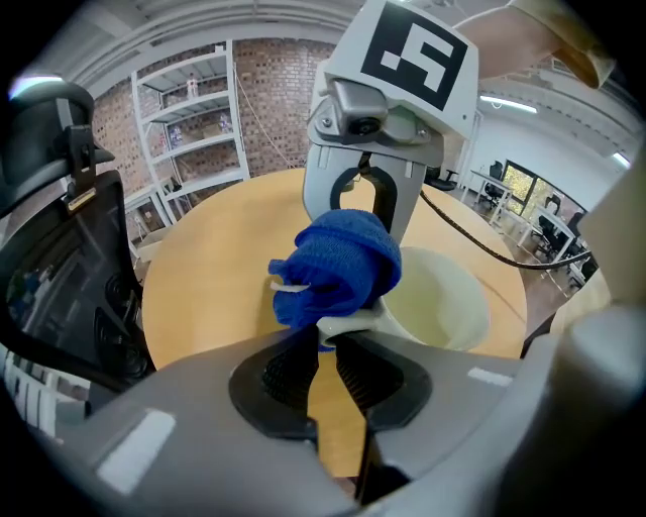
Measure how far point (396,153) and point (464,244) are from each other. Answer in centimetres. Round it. 31 cm
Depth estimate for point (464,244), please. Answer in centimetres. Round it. 26 cm
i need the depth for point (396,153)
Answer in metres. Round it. 0.09 m
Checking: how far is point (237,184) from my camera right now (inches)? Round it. 24 in
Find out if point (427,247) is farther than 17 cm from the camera yes
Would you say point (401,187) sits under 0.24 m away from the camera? yes
